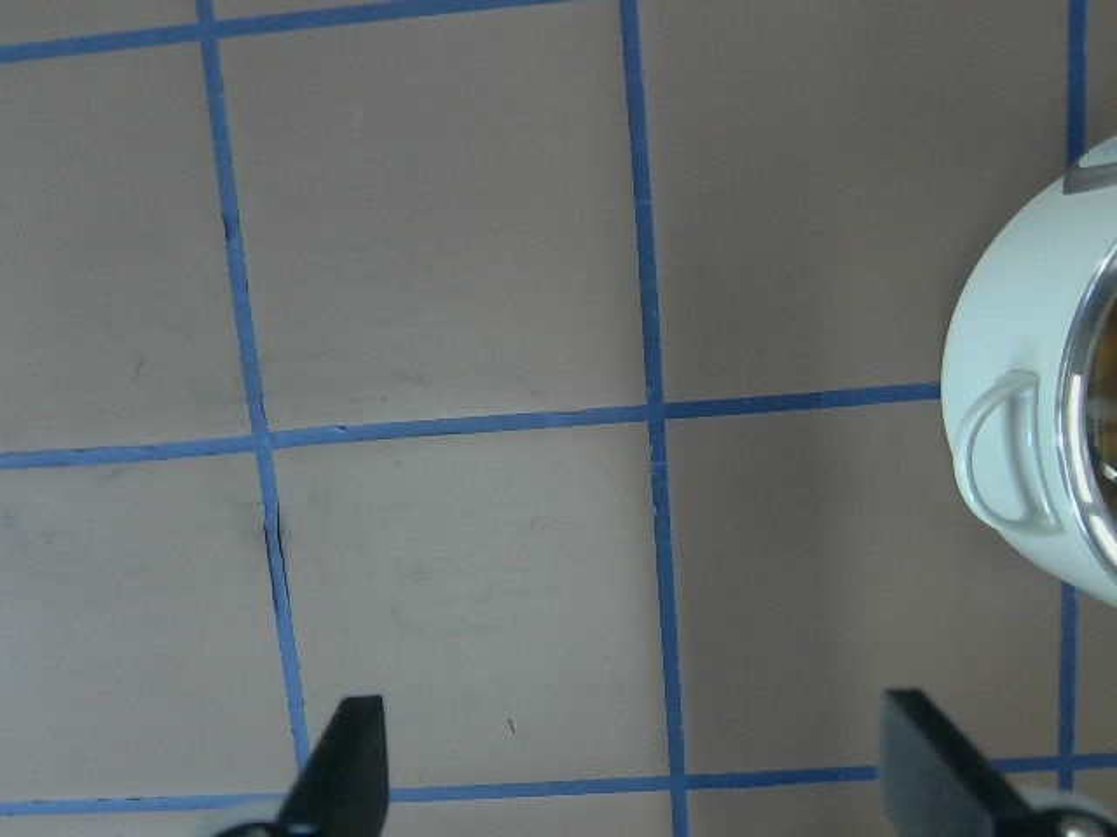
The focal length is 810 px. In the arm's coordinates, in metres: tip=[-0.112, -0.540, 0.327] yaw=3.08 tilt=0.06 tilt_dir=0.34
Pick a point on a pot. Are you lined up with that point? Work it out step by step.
Pot: pixel (1030, 358)
Where the gripper would land: (616, 446)
Error right in the image ≈ 0.180 m
Error up in the image ≈ 0.058 m
Image right, in the arm's axes = (cos(yaw), sin(yaw)) = (cos(3.08), sin(3.08)) = (-0.998, 0.062)
Image up, in the arm's axes = (-sin(yaw), cos(yaw)) = (-0.062, -0.998)
Move = error right · image right + error up · image up = 0.180 · (-0.998, 0.062) + 0.058 · (-0.062, -0.998) = (-0.183, -0.047) m
Target = tip + move = (-0.112, -0.540) + (-0.183, -0.047) = (-0.295, -0.587) m
Distance to move = √((-0.183)² + (-0.047)²) = 0.189 m
Lined up (within 0.02 m)? 0.189 ≥ 0.02, so no
